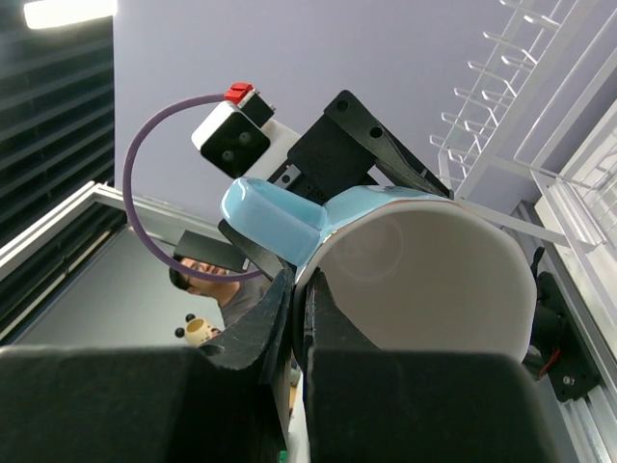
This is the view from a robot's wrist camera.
Q: Could you tell me how far apart the spot at pixel (105, 261) and the spot at pixel (70, 429) really are?
A: approximately 3.74 m
Q: Does the spot at pixel (160, 18) fall at a range of less than 0.9 m from the camera?
A: yes
Q: depth of the spot at pixel (201, 74)
A: approximately 0.71 m
Q: What's the camera depth reading for the spot at pixel (105, 261)?
A: approximately 3.29 m
Q: What is the distance between the camera and the spot at pixel (70, 429)?
A: approximately 0.03 m
Q: Tell me the distance from the camera to the spot at pixel (191, 339).
A: approximately 2.44 m
Q: Which has the larger depth value, the spot at pixel (11, 151) or the spot at pixel (96, 94)?
A: the spot at pixel (96, 94)
Q: Length of the straight line joining the spot at pixel (160, 18) and the spot at pixel (96, 94)?
A: approximately 2.38 m
